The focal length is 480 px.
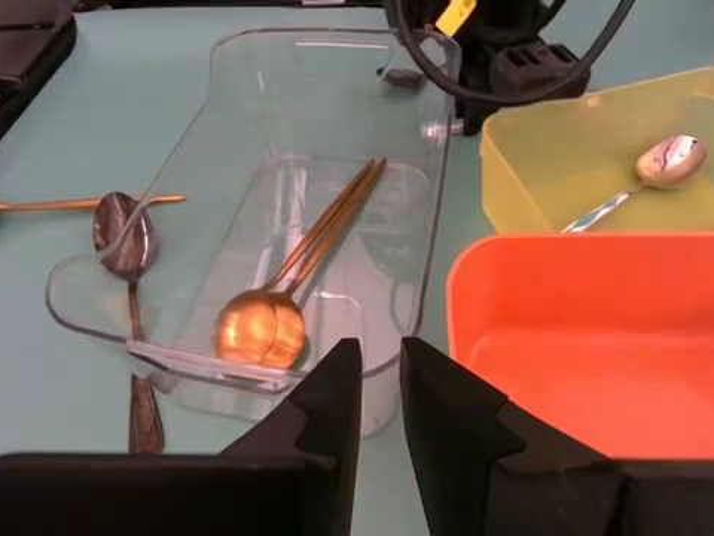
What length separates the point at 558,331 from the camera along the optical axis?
29.5cm

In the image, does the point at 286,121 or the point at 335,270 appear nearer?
the point at 335,270

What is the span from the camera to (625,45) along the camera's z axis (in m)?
0.48

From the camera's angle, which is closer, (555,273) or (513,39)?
(555,273)

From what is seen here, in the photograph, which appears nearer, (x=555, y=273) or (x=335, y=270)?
(x=555, y=273)

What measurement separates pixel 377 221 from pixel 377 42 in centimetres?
12.4

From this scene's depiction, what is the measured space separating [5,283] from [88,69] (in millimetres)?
297

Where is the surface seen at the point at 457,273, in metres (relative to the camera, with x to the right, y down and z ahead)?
(0.048, 0.003, 0.235)

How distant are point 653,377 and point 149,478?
31.0 centimetres

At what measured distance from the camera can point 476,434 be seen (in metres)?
0.06

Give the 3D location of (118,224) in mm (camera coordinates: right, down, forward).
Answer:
(-178, -33, 349)

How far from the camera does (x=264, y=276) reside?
1.119 feet

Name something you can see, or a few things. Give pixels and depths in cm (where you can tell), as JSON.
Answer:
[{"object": "dark spoon", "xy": [128, 238], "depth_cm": 34.6}, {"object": "silver spoon", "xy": [664, 161], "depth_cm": 35.3}, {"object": "clear tray", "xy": [299, 164]}, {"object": "copper-gold spoon", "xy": [278, 305], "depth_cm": 28.8}]

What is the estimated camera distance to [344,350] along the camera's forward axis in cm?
9.6

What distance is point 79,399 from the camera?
291 mm

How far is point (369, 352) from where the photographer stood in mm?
302

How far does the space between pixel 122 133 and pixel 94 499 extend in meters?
0.49

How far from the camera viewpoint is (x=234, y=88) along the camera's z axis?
0.37m
